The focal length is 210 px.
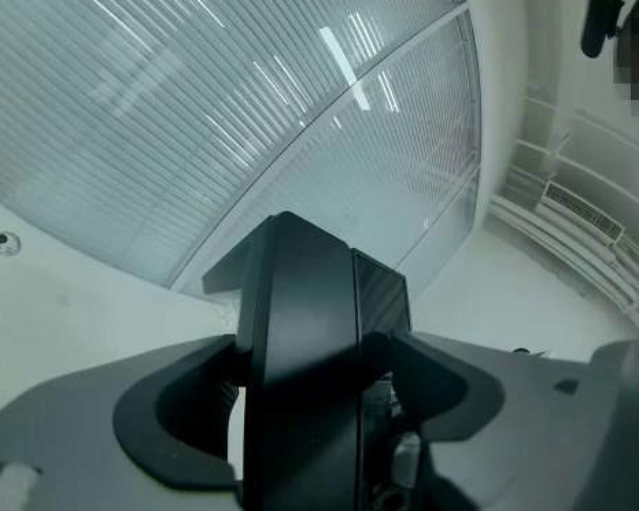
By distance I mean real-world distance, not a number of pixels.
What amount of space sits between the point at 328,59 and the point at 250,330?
653 mm

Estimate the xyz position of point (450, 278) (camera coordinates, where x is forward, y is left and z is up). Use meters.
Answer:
(2.160, -1.489, -0.286)

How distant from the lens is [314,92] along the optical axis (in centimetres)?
46.4

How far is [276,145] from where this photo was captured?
0.510 m

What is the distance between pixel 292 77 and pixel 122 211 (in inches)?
21.74

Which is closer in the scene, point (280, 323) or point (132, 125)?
point (280, 323)

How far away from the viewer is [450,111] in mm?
820

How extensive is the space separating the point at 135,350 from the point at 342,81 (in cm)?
85.8

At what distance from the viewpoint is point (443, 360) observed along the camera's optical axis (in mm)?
68

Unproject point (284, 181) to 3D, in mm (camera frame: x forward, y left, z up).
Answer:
(591, 105, 223)

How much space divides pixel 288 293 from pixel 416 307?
241.7cm

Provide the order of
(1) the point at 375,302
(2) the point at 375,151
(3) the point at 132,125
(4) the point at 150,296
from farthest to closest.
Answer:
(2) the point at 375,151 > (4) the point at 150,296 > (3) the point at 132,125 > (1) the point at 375,302

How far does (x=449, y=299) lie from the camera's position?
6.838 ft

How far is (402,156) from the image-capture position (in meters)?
0.810

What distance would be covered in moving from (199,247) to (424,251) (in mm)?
1567

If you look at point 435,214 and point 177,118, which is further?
point 435,214

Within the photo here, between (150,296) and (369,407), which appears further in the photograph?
(150,296)

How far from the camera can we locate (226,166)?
0.478 meters

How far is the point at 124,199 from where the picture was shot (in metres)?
0.373

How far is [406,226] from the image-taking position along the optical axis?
46.35 inches

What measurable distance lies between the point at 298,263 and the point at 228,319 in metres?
0.675

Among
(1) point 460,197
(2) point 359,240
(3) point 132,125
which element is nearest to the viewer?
(3) point 132,125

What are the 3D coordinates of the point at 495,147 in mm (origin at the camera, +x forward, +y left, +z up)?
(1322, -1520, 884)
